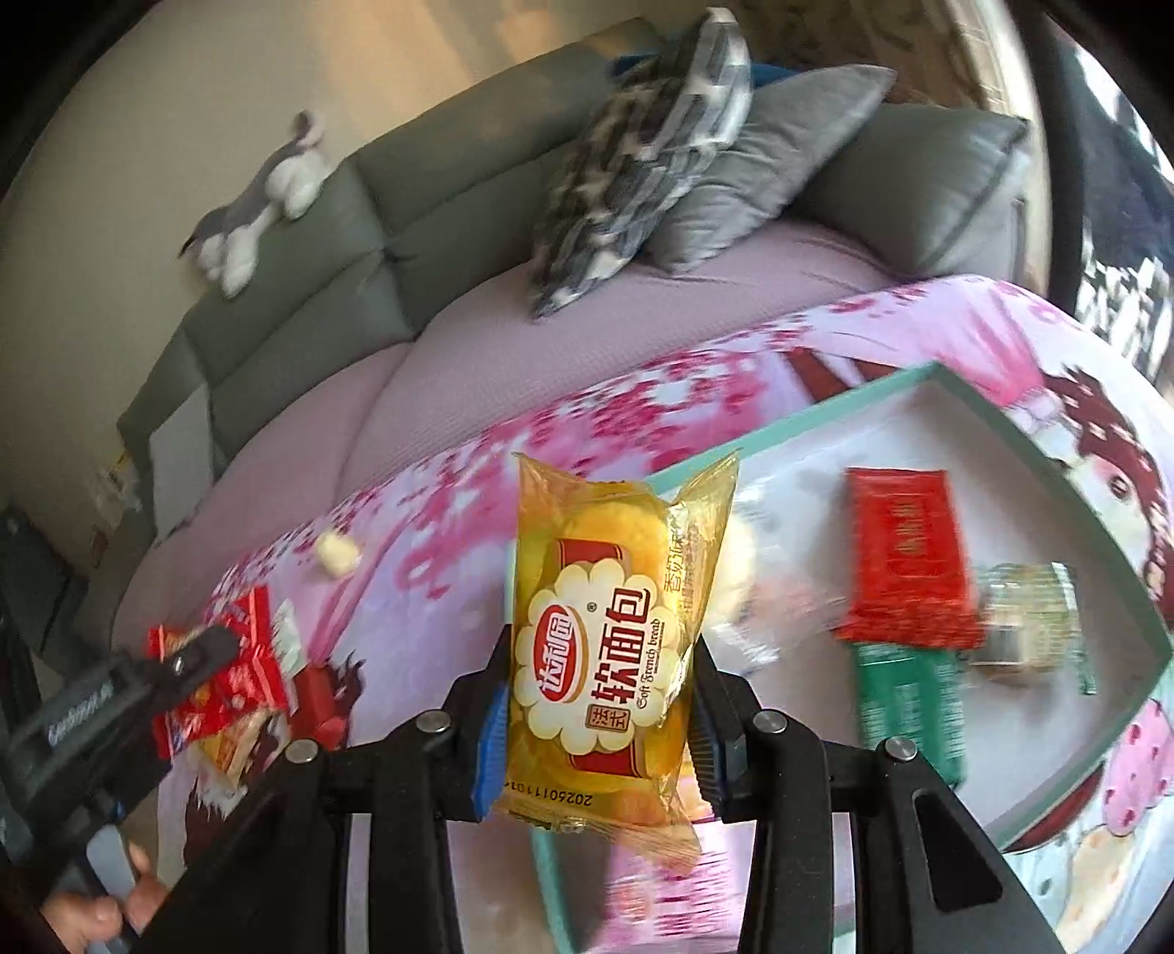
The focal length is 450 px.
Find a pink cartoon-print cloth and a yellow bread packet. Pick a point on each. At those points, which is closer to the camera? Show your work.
Pink cartoon-print cloth: pixel (417, 614), depth ≈ 29.4 cm
Yellow bread packet: pixel (613, 577), depth ≈ 9.5 cm
Depths: 9.5 < 29.4
Answer: yellow bread packet
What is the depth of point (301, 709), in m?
0.248
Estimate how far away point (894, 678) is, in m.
0.133
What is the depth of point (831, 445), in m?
0.239
